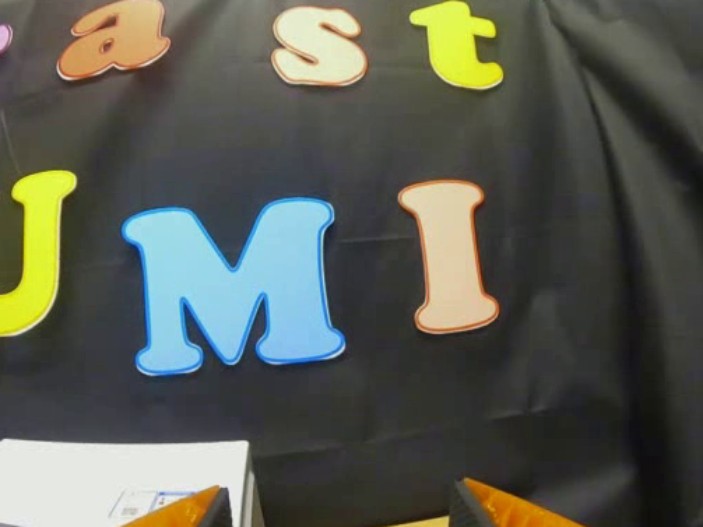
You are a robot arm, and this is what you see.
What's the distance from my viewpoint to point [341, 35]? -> The distance from the camera to point [341, 35] is 31.7 in.
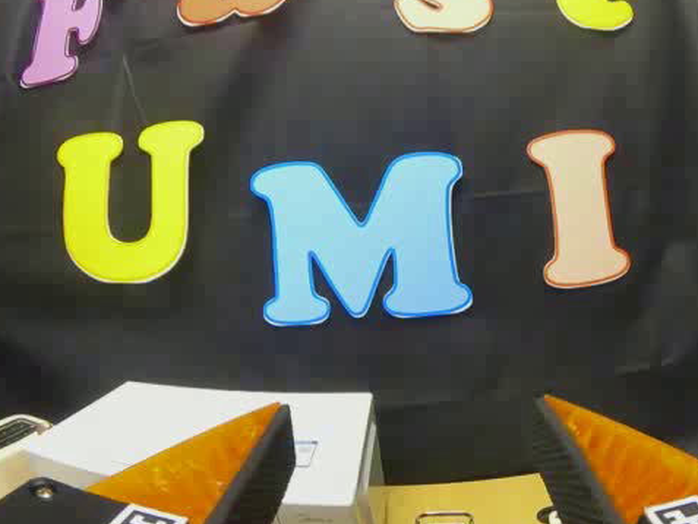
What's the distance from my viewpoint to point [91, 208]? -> The distance from the camera to point [91, 208] is 29.8 in.
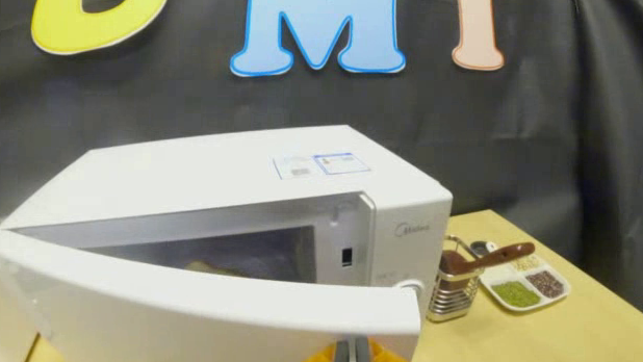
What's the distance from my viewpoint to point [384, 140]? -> The distance from the camera to point [384, 140] is 28.0 in.
